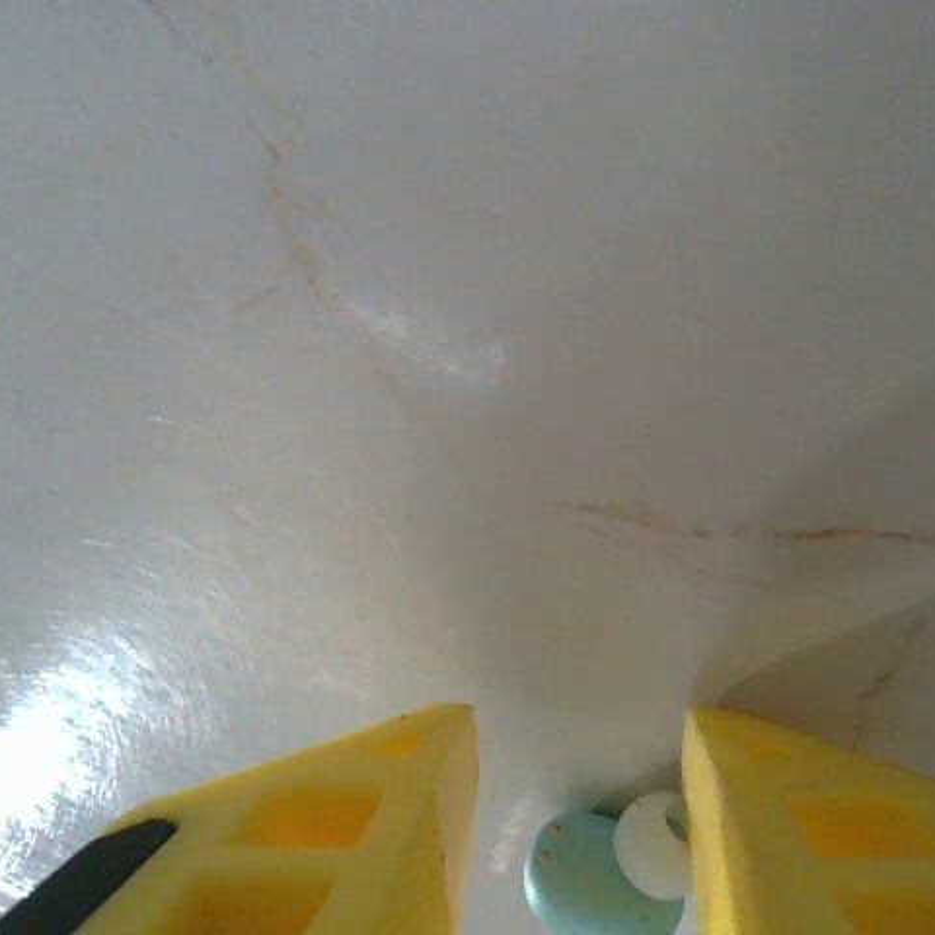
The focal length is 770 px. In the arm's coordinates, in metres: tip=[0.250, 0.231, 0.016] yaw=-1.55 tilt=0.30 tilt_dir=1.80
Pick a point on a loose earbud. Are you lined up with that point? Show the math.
Loose earbud: pixel (589, 873)
Spot straight below the gripper: (587, 720)
Gap right in the image ~ 0.003 m
Gap up in the image ~ -0.020 m
Image right, in the arm's axes = (cos(yaw), sin(yaw)) = (cos(-1.55), sin(-1.55)) = (0.021, -1.000)
Image up, in the arm's axes = (-sin(yaw), cos(yaw)) = (1.000, 0.021)
Move = gap right * image right + gap up * image up = 0.003 * (0.021, -1.000) + (-0.020) * (1.000, 0.021) = (-0.020, -0.003) m
Target = tip + move = (0.250, 0.231) + (-0.020, -0.003) = (0.230, 0.228) m
Distance to move = sqrt((-0.020)**2 + (-0.003)**2) = 0.02022 m
Lined up (within 0.02 m)? 0.02022 >= 0.02, so no
